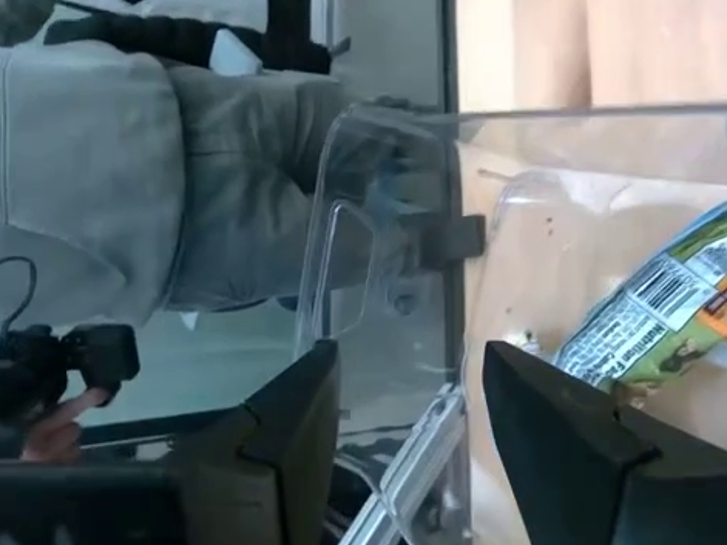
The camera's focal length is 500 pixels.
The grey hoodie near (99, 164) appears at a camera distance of 65.1 cm.
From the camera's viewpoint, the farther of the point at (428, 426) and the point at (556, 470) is the point at (428, 426).
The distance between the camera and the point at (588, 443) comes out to 6.5 cm.
